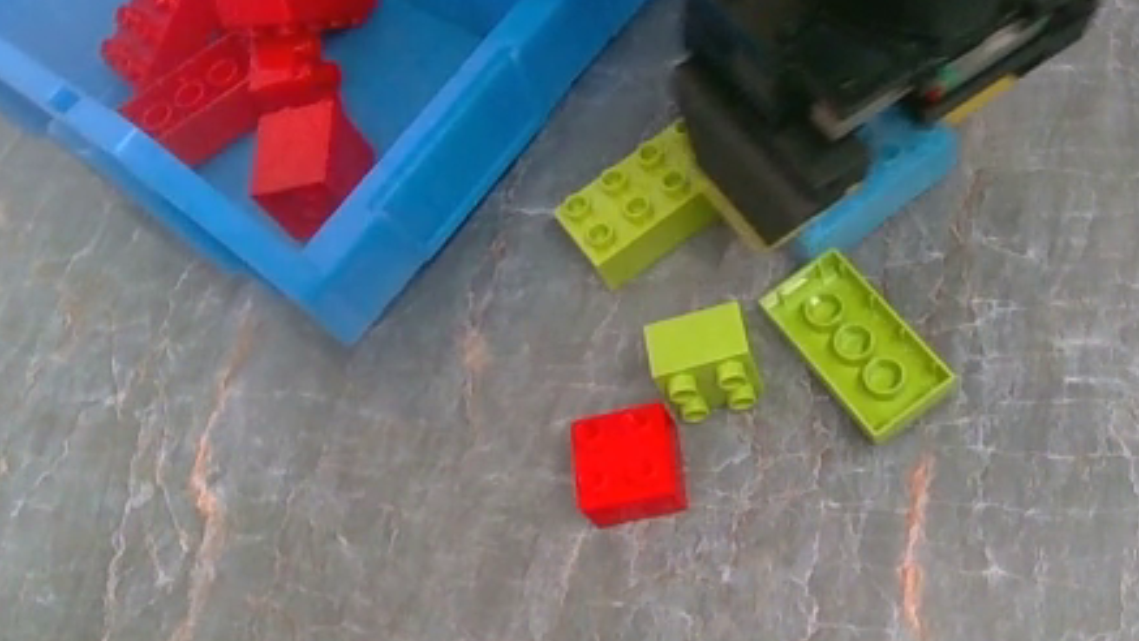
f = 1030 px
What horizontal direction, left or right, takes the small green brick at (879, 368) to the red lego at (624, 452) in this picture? left
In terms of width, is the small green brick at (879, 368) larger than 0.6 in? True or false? true
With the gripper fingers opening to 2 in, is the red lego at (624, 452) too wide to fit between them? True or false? false
